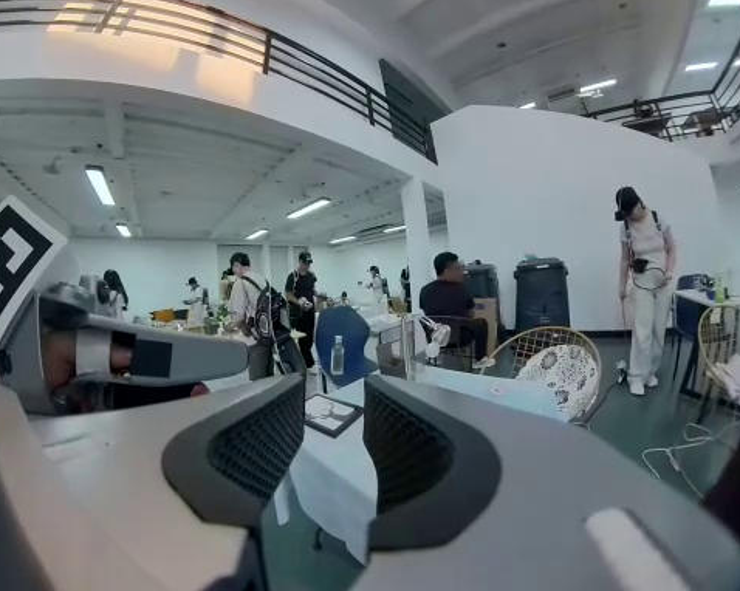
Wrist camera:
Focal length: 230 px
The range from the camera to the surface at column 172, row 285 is 4.8 metres.
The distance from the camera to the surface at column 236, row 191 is 3.2 metres.
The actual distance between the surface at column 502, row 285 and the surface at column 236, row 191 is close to 4.3 metres.
